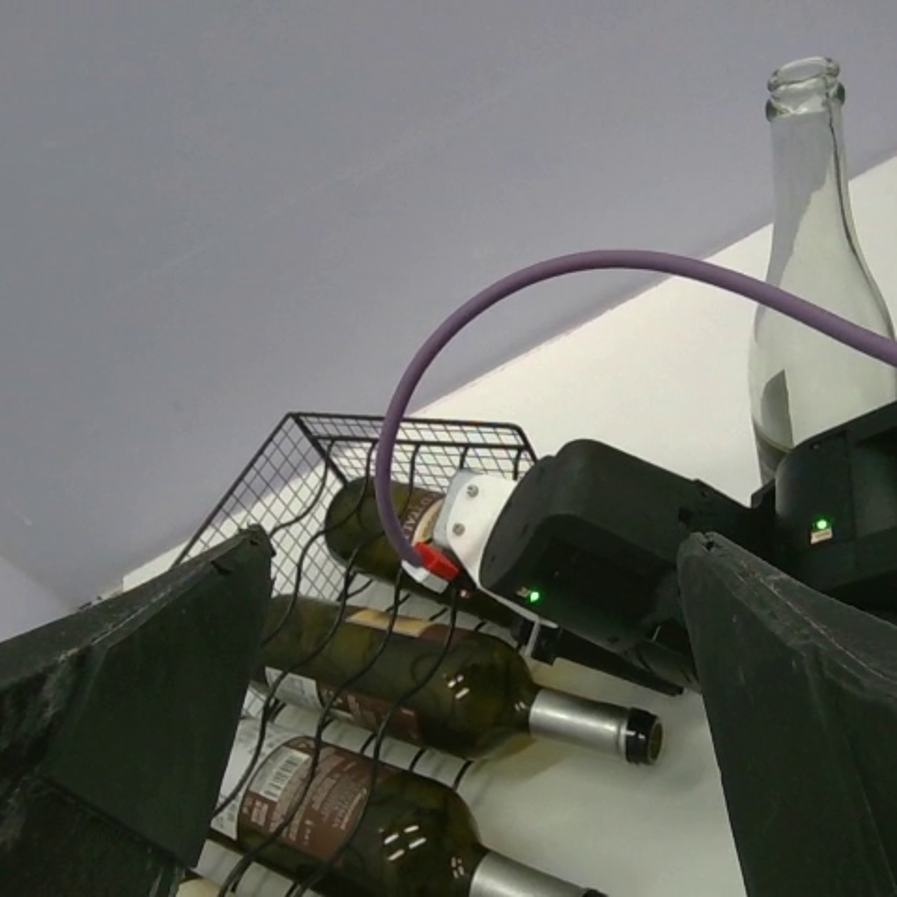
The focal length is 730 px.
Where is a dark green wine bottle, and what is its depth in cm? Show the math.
Position in the image: (481, 699)
Opposite edges: (448, 752), (475, 632)
Apparent span = √((475 - 448)² + (752 - 632)²) = 123 px
Physical span ≈ 6.9 cm
Distance = focal length · physical span / apparent span = 730 · 6.9 / 123 = 41.0 cm
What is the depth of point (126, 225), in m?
0.562
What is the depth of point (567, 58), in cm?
61.0
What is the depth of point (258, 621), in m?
0.145
